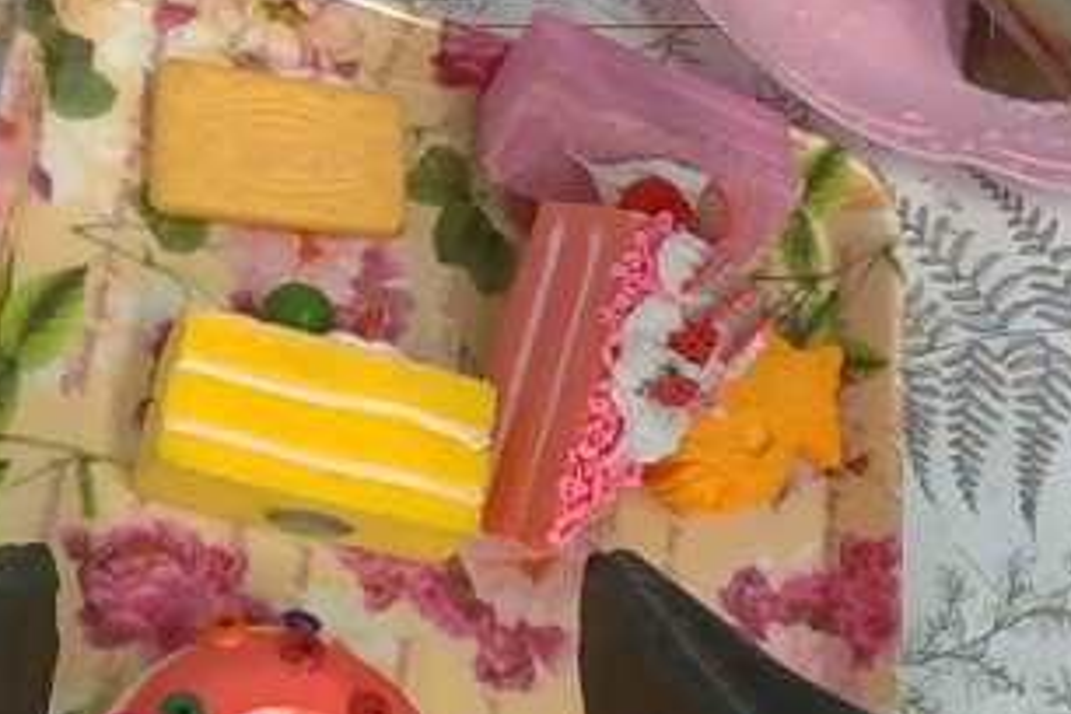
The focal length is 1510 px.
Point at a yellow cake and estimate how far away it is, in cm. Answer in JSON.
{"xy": [316, 432], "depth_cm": 28.4}
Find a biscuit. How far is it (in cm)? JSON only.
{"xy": [278, 145], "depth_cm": 32.1}
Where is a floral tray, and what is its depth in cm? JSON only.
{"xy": [813, 586], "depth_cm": 34.3}
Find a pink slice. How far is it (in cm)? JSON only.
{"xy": [579, 369], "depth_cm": 29.8}
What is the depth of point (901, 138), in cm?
37.0
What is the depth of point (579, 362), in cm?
29.8
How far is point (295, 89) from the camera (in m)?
0.327
